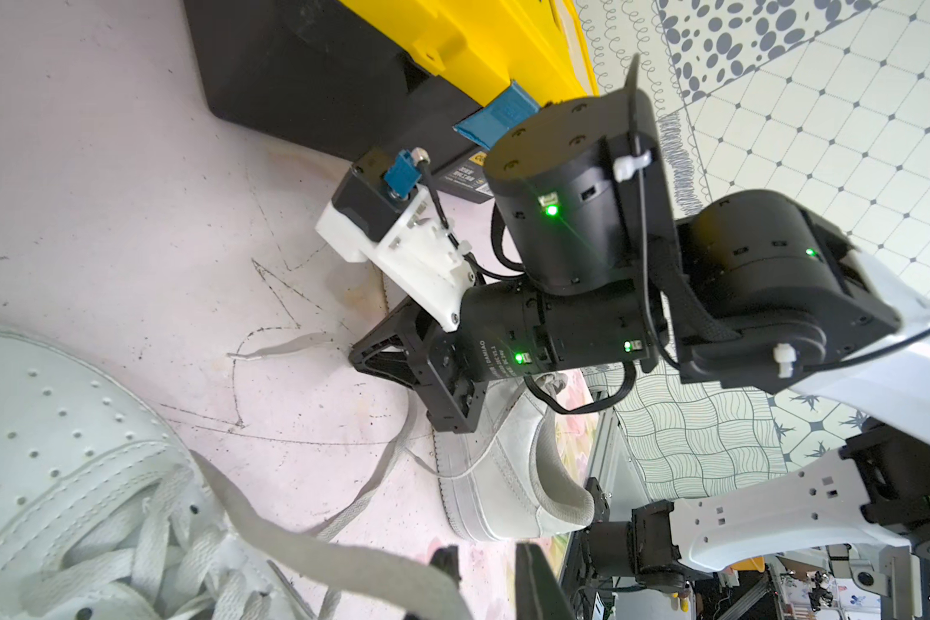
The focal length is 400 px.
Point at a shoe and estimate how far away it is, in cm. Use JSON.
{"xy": [508, 489], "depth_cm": 31.4}
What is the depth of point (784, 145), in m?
0.528
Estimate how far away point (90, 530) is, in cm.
12.4
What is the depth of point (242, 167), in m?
0.267
